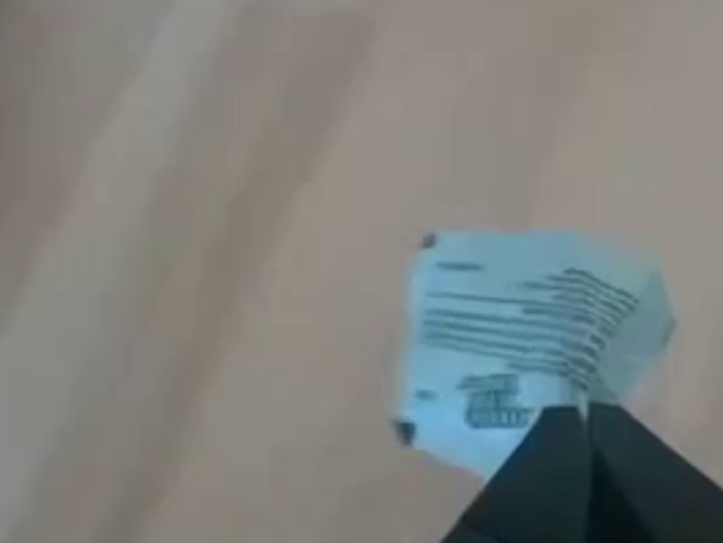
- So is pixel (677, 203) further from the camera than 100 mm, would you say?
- Yep.
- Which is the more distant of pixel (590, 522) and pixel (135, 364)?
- Pixel (135, 364) is the more distant one.
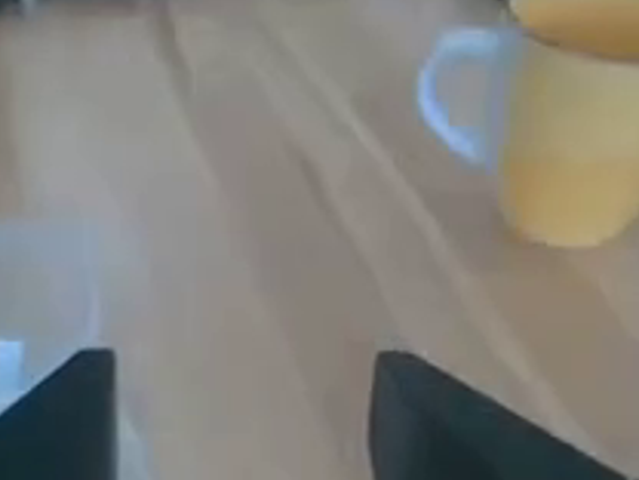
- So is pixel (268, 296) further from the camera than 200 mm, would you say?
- Yep.
